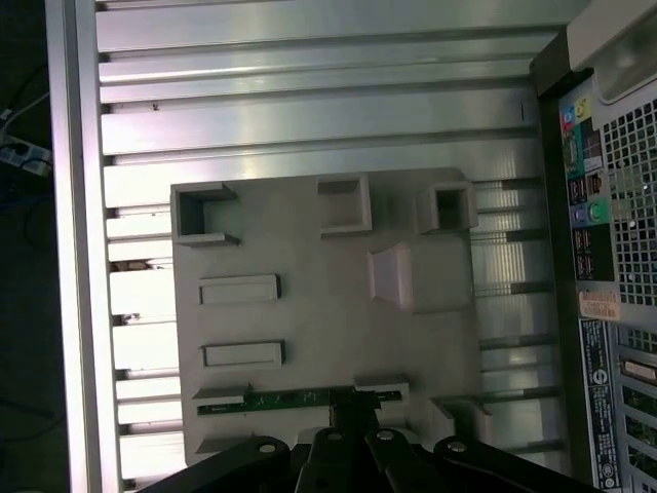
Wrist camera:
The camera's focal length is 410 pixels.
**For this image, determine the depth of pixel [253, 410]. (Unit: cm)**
26.8 centimeters

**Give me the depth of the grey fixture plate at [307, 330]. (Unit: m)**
0.293 meters

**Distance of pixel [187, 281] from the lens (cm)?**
29.2 centimeters

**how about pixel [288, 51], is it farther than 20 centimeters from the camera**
Yep

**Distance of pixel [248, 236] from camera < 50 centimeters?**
Yep

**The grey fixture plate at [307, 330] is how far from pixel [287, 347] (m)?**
0.019 meters

